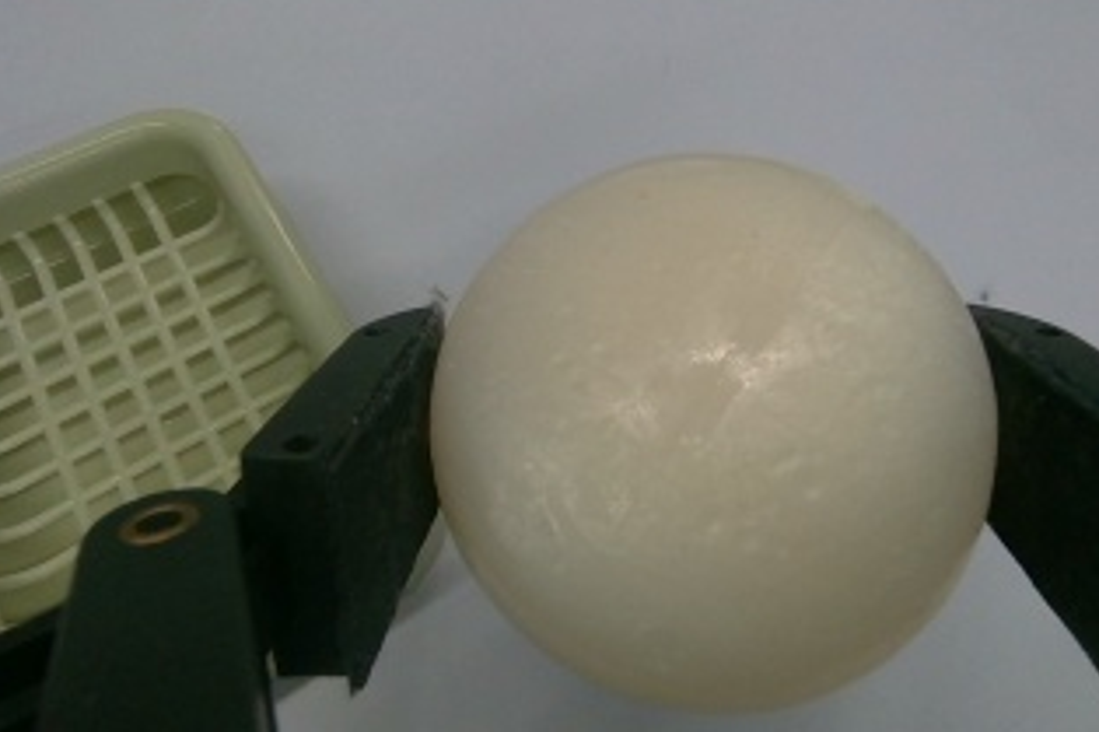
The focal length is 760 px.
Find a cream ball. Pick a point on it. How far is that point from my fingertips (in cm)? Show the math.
Where the fingertips would meet: pixel (684, 362), depth ≈ 11.4 cm
Cream ball: pixel (715, 397), depth ≈ 7.3 cm
Ahead = object depth − fingertip depth = 7.3 − 11.4 = -4.1 cm
Right of the fingertips ≈ 0.0 cm
Down from the fingertips ≈ 0.1 cm
Distance = √(ahead² + right² + down²) = √((-4.1)² + 0.0² + 0.1²) = 4.1 cm
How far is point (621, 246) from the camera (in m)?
0.082
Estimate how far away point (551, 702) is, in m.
0.150
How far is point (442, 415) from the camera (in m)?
0.083
